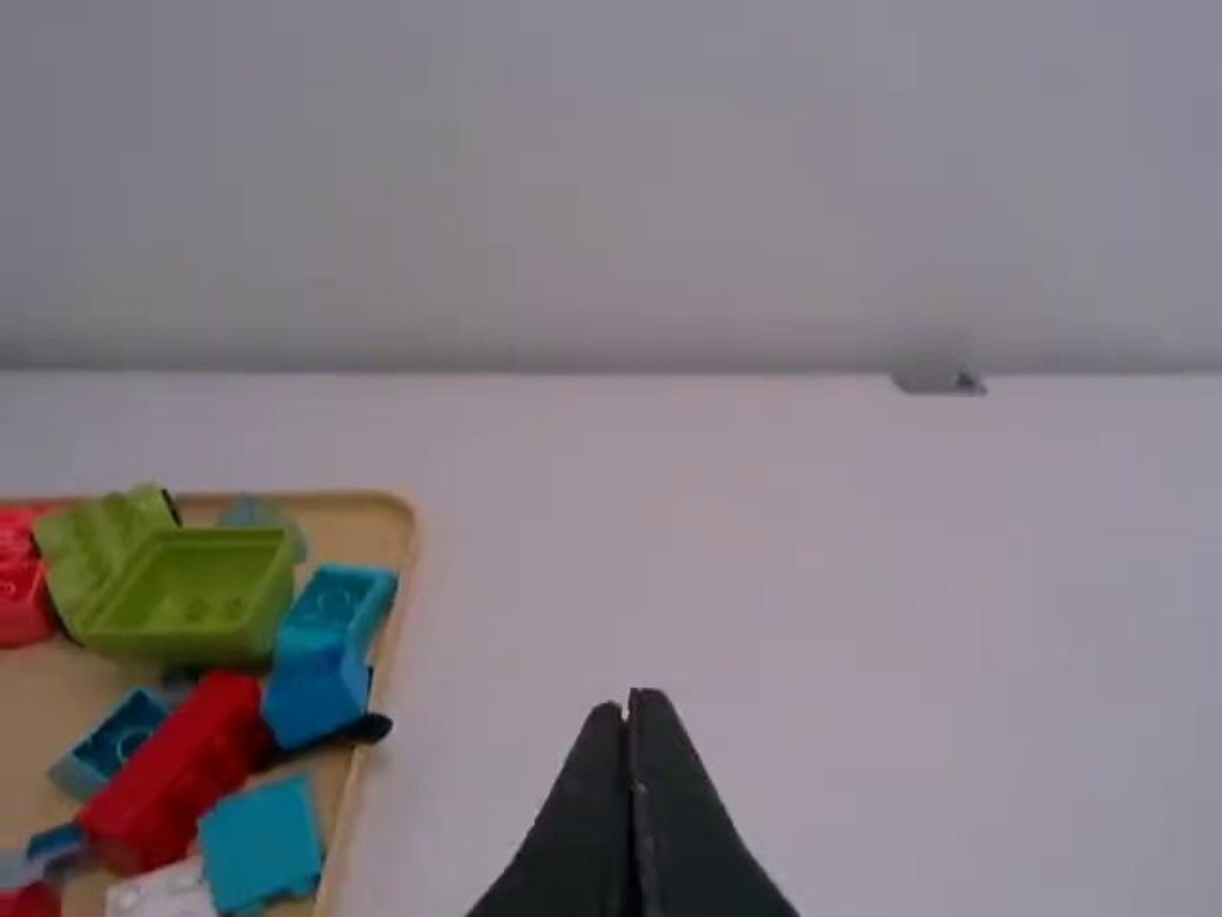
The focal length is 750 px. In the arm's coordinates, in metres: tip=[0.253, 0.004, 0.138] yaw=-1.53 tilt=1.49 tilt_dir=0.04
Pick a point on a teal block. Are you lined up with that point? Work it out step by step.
Teal block: at (260, 845)
Going straight down, the gripper lands: below the picture
Gap right in the picture ≈ -0.119 m
Gap up in the picture ≈ 0.078 m
Picture right, in the arm's axes = (cos(yaw), sin(yaw)) = (cos(-1.53), sin(-1.53)) = (0.041, -0.999)
Picture up, in the arm's axes = (-sin(yaw), cos(yaw)) = (0.999, 0.041)
Move = gap right · picture right + gap up · picture up = -0.119 · (0.041, -0.999) + 0.078 · (0.999, 0.041) = (0.073, 0.122) m
New position = tip + move = (0.253, 0.004) + (0.073, 0.122) = (0.326, 0.126) m
Length of the move = √(0.073² + 0.122²) = 0.142 m
Lined up (within 0.02 m)? 0.142 ≥ 0.02, so no
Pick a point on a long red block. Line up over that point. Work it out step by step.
Long red block: at (184, 774)
Going straight down, the gripper lands: below the picture
Gap right in the picture ≈ -0.151 m
Gap up in the picture ≈ 0.099 m
Picture right, in the arm's axes = (cos(yaw), sin(yaw)) = (cos(-1.53), sin(-1.53)) = (0.041, -0.999)
Picture up, in the arm's axes = (-sin(yaw), cos(yaw)) = (0.999, 0.041)
Move = gap right · picture right + gap up · picture up = -0.151 · (0.041, -0.999) + 0.099 · (0.999, 0.041) = (0.093, 0.155) m
New position = tip + move = (0.253, 0.004) + (0.093, 0.155) = (0.346, 0.159) m
Length of the move = √(0.093² + 0.155²) = 0.181 m
Lined up before moving (within 0.02 m)? 0.181 ≥ 0.02, so no
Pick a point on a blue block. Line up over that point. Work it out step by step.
Blue block: at (316, 658)
Going straight down, the gripper lands: below the picture
Gap right in the picture ≈ -0.125 m
Gap up in the picture ≈ 0.152 m
Picture right, in the arm's axes = (cos(yaw), sin(yaw)) = (cos(-1.53), sin(-1.53)) = (0.041, -0.999)
Picture up, in the arm's axes = (-sin(yaw), cos(yaw)) = (0.999, 0.041)
Move = gap right · picture right + gap up · picture up = -0.125 · (0.041, -0.999) + 0.152 · (0.999, 0.041) = (0.147, 0.131) m
New position = tip + move = (0.253, 0.004) + (0.147, 0.131) = (0.400, 0.135) m
Length of the move = √(0.147² + 0.131²) = 0.197 m
Lined up before moving (within 0.02 m)? 0.197 ≥ 0.02, so no
